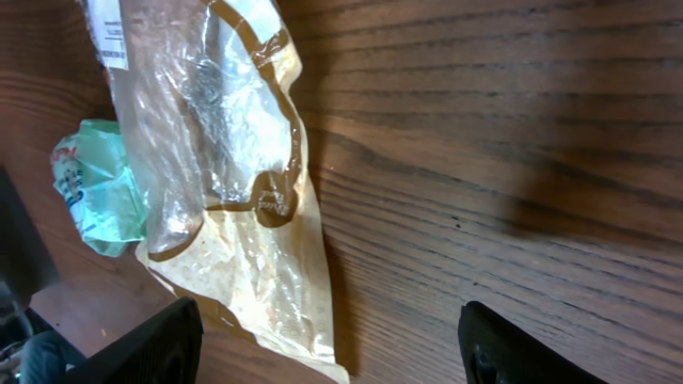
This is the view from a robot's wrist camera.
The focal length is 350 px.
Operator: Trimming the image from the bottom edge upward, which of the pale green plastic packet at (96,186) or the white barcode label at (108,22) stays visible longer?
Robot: the white barcode label
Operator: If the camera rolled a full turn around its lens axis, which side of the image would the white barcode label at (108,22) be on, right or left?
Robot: left
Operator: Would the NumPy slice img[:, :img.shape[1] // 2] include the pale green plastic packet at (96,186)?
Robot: yes
